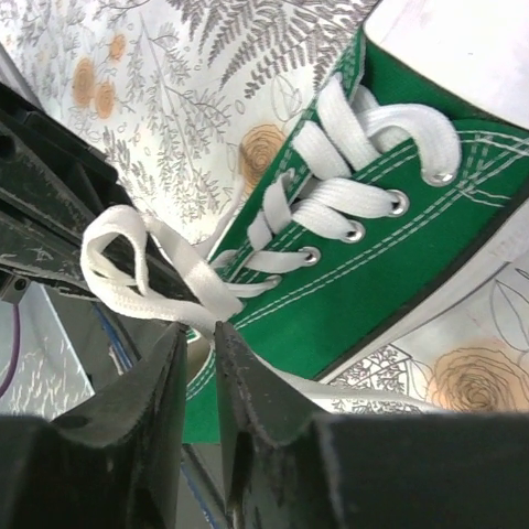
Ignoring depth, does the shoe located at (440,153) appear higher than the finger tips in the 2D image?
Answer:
Yes.
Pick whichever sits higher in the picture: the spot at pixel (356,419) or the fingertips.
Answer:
The fingertips are higher in the picture.
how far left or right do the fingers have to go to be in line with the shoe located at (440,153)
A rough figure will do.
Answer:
Looks like 0.07 m to the right.
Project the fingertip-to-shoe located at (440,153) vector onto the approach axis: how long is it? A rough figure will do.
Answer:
About 0.03 m.
